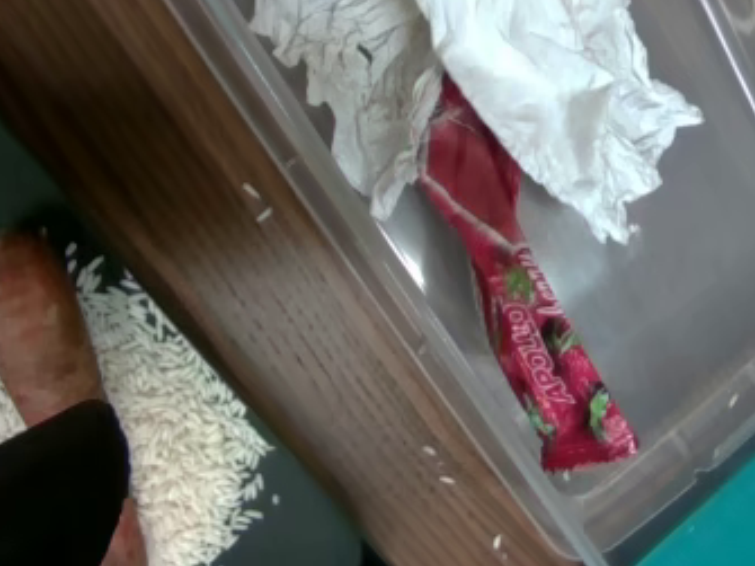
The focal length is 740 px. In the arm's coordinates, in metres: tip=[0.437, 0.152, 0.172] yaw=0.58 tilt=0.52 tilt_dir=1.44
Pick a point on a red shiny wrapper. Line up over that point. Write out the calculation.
Red shiny wrapper: pixel (472, 172)
Where the gripper would land: (309, 247)
Offset right in the image: about 0.050 m
Offset up in the image: about 0.027 m
Image right, in the arm's axes = (cos(yaw), sin(yaw)) = (cos(0.58), sin(0.58)) = (0.836, 0.548)
Image up, in the arm's axes = (-sin(yaw), cos(yaw)) = (-0.548, 0.836)
Move = offset right * image right + offset up * image up = 0.050 * (0.836, 0.548) + 0.027 * (-0.548, 0.836) = (0.027, 0.050) m
New position = tip + move = (0.437, 0.152) + (0.027, 0.050) = (0.464, 0.202) m
Length of the move = sqrt(0.027^2 + 0.050^2) = 0.057 m
Lined up already (within 0.02 m)? 0.057 >= 0.02, so no
